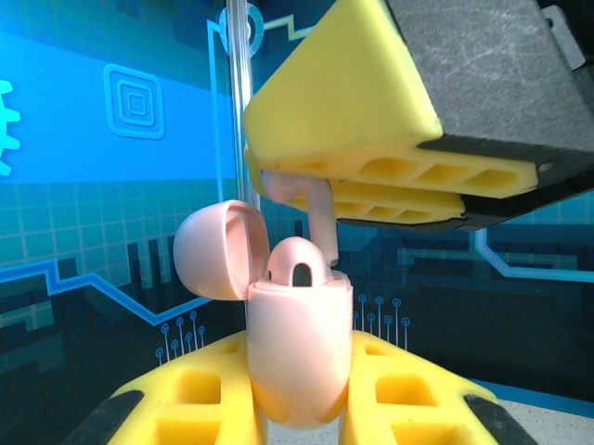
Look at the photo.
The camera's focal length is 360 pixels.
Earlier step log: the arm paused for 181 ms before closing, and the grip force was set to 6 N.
- Guess how far the point at (x=546, y=106) is from the lens.
- 0.063 metres
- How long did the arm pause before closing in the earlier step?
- The arm paused for 181 ms.
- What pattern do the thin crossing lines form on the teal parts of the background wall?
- Grid
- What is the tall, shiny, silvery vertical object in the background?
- It is a metal pole.
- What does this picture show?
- Yellow gripper fingers hold a small pale pink case with its lid open, while another yellow gripper holds a pale stemmed piece just above it, in front of a blue decorated wall.
